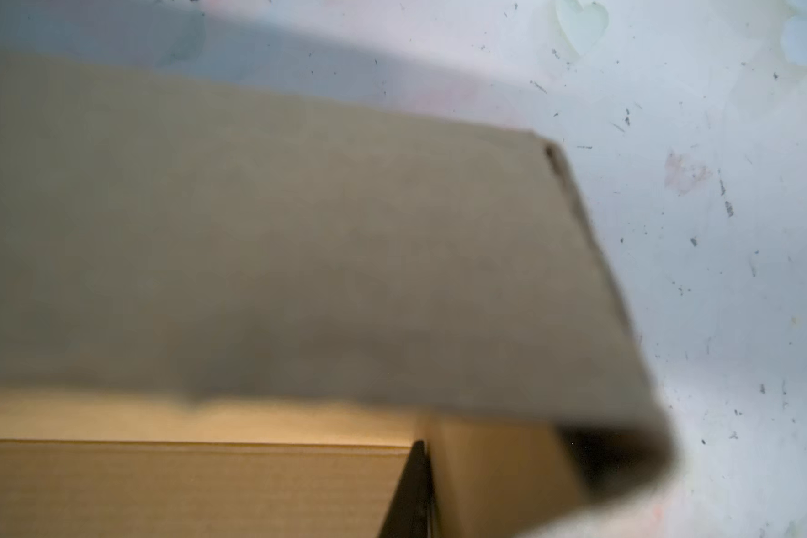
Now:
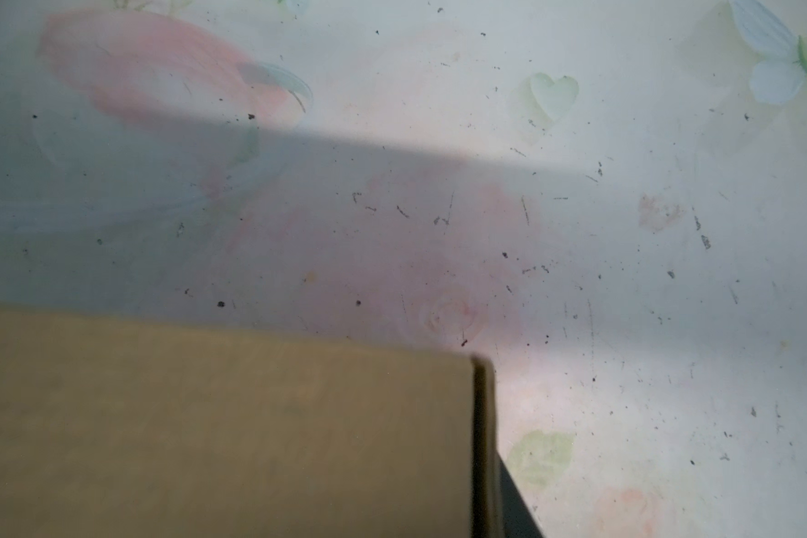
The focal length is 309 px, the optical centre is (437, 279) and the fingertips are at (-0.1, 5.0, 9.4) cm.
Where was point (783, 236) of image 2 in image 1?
[801, 208]
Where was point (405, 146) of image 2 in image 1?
[404, 63]
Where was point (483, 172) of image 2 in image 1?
[497, 106]
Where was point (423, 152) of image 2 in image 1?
[426, 74]
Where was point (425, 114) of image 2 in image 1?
[430, 25]
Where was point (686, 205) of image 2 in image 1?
[712, 167]
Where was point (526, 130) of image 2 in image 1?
[548, 61]
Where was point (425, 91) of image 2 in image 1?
out of view
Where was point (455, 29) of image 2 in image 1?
out of view
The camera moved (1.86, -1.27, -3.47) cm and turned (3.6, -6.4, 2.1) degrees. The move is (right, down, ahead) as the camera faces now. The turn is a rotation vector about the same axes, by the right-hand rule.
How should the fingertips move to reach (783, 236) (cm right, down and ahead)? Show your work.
In image 1: (801, 208)
Lens distortion: small
Corrected for the turn = (801, 208) rotated by (-3.6, 6.4, -2.1) degrees = (886, 203)
Disparity in x = 886 - 783 = 103 px
Pixels from centre = 886 - 437 = 449 px
Depth = (focal length * move right - pixels from centre * move ahead) / disparity = (309 * 1.86 - 449 * (-3.47)) / 103 = (574.74 - (-1558.03)) / 103 = 2132.77 / 103 = 20.7 cm
Right of the camera = (x - centre x) * depth / focal length = (783 - 437) * 20.7 / 309 = 23.2 cm
Down from the camera = (y - centre y) * depth / focal length = (236 - 279) * 20.7 / 309 = -2.9 cm
From the fingertips = (right, down, depth) - fingertips = (23.2, -2.9, 20.7) - (-0.1, 5.0, 9.4) = (23.3, -7.9, 11.3) cm
Would the fingertips close on that exact spot? no
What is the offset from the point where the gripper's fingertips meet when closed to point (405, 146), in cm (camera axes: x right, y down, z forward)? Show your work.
In image 1: (404, 63)
Lens distortion: small
Corrected for the turn = (404, 63) rotated by (-3.6, 6.4, -2.1) degrees = (432, 93)
Disparity in y = 93 - 146 = -53 px
Pixels from centre = 93 - 279 = -186 px
Depth = (focal length * move down - pixels from centre * move ahead) / disparity = (309 * (-1.27) - (-186) * (-3.47)) / (-53) = (-392.43 - 645.42) / (-53) = -1037.85 / (-53) = 19.6 cm
Right of the camera: about -2.1 cm
Down from the camera: about -7.9 cm
From the fingertips = (right, down, depth) - fingertips = (-2.1, -7.9, 19.6) - (-0.1, 5.0, 9.4) = (-2.0, -12.9, 10.2) cm
Would the fingertips close on that exact spot? no
